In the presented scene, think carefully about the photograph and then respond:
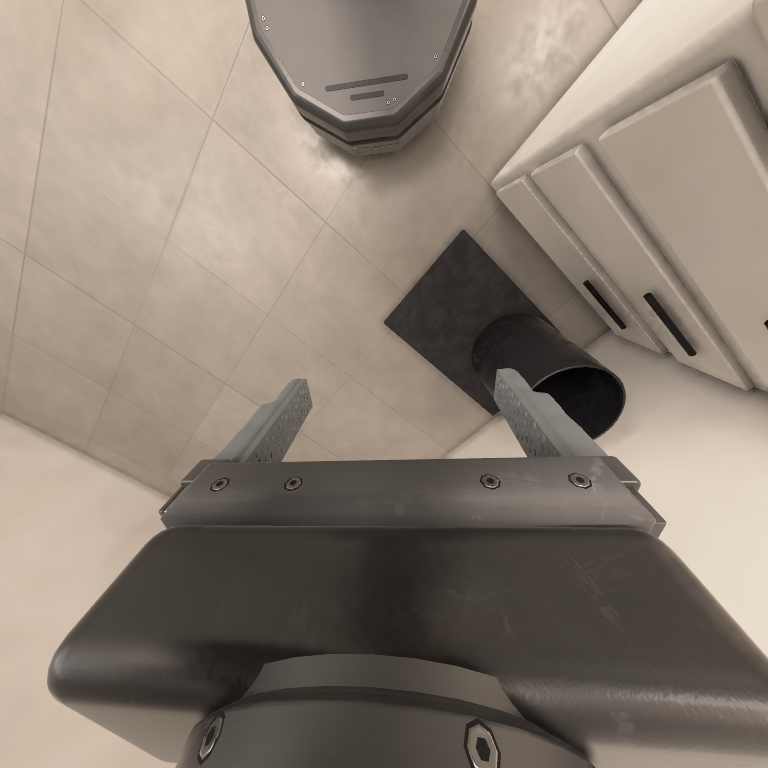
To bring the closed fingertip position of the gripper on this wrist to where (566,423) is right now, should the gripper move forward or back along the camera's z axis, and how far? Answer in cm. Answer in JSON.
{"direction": "back", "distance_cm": 6.0}

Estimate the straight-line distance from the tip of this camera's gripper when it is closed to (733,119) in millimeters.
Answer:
456

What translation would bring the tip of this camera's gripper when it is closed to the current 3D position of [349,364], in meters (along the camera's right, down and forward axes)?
(-0.170, -0.093, 1.097)

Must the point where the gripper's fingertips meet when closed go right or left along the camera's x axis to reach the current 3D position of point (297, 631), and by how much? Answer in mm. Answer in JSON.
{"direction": "left", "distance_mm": 23}

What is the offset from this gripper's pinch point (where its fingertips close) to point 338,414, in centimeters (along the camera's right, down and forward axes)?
(-24.3, 15.4, 123.1)

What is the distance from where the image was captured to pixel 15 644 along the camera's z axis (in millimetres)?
1098

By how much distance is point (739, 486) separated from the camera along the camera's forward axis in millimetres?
585

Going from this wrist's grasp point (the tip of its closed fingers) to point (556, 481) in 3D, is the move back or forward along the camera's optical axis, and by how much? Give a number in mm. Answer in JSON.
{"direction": "back", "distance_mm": 98}

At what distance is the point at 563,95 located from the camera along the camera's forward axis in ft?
2.633

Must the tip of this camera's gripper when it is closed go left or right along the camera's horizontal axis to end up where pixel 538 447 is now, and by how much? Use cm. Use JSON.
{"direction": "right", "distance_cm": 5.1}

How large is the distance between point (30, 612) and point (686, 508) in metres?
2.391

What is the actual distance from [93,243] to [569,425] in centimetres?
167.8

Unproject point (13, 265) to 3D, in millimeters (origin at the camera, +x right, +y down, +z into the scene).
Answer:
(-1563, -500, 1145)

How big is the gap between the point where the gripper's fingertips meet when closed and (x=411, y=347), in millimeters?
1060

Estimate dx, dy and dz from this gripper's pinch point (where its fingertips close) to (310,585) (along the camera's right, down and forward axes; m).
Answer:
(-0.022, 0.033, -0.115)

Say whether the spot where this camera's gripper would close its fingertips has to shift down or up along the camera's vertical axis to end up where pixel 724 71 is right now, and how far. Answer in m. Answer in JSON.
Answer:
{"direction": "up", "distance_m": 0.304}

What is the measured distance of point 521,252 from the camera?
100.8cm

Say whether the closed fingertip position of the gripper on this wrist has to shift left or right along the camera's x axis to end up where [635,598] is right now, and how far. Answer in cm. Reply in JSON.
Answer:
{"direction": "right", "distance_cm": 3.1}

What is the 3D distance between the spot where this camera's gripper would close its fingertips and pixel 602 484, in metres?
0.111

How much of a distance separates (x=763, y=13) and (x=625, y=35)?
666mm
